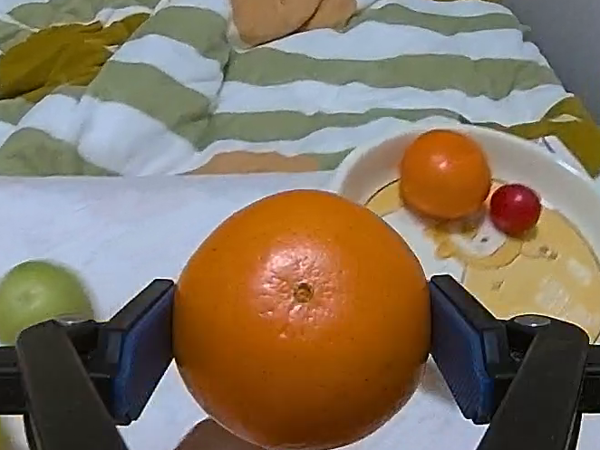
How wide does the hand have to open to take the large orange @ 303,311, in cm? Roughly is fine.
Maybe 5 centimeters.
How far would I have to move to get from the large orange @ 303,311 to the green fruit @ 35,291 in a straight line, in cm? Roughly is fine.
Straight line: 19 centimeters.
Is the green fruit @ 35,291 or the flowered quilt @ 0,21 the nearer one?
Going with the green fruit.
